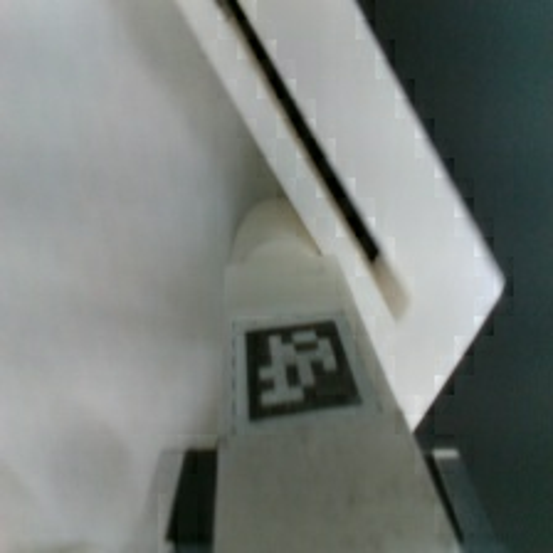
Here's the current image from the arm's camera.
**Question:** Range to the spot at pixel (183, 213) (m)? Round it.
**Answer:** 0.14 metres.

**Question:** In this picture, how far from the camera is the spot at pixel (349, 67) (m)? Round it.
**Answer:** 0.10 metres.

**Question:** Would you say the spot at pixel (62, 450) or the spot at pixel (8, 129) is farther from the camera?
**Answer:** The spot at pixel (62, 450).

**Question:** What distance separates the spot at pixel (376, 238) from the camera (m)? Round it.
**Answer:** 0.11 metres.

